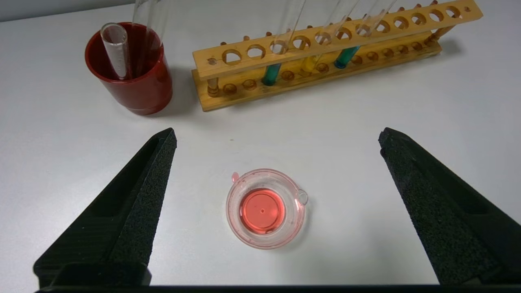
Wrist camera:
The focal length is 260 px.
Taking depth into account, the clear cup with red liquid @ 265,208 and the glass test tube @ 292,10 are 22.6cm apart.
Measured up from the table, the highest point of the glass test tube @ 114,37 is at 17.3cm.
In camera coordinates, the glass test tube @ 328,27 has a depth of 31.0cm.
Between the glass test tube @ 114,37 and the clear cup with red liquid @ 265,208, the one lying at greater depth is the clear cup with red liquid.
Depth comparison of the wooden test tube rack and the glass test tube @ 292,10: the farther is the wooden test tube rack.
